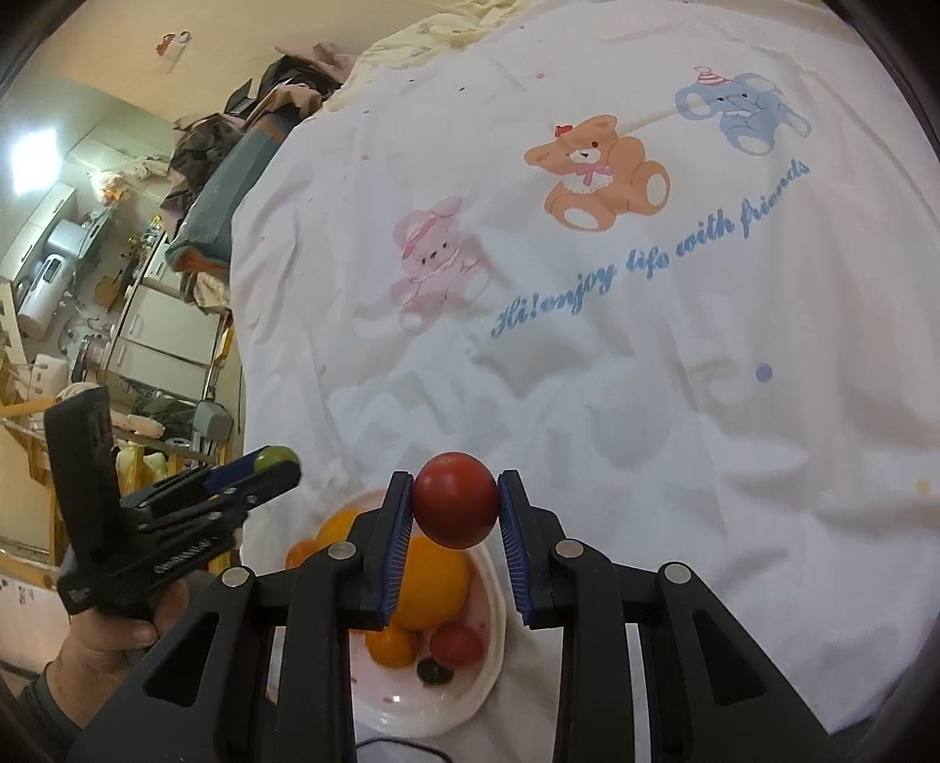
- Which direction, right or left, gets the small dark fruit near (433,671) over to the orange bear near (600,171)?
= right
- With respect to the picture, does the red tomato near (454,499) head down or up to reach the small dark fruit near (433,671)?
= down
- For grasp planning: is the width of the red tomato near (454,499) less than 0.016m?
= no
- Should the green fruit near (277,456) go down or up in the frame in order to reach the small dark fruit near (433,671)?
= down
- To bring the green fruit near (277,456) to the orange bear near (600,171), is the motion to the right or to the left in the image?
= right
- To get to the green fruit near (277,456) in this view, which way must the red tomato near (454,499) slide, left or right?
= left
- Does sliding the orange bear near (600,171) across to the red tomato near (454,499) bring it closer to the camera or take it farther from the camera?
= closer
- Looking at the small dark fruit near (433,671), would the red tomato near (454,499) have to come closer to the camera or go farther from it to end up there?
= farther
